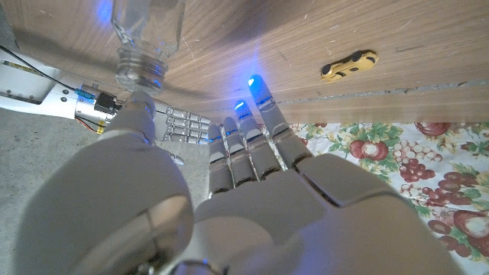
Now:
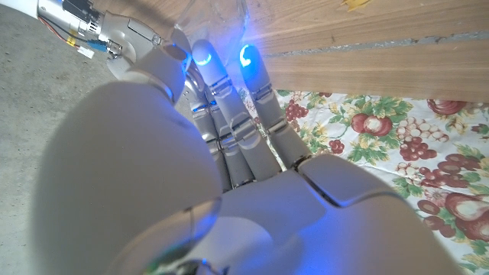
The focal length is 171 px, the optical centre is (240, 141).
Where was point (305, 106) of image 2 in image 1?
[304, 137]
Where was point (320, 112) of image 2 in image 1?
[319, 142]
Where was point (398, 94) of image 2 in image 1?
[387, 120]
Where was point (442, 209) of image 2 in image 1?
[452, 228]
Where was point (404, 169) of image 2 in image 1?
[408, 190]
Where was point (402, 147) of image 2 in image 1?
[401, 170]
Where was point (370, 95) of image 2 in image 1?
[363, 122]
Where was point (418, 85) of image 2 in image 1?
[402, 115]
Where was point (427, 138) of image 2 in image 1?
[423, 159]
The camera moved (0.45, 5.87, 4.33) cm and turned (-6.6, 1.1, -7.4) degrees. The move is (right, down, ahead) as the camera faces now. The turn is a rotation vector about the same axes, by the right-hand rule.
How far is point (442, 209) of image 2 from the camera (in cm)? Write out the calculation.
Match in image 1: (452, 228)
Lens distortion: small, but non-square pixels can throw off triangulation
Depth ≈ 38.9 cm
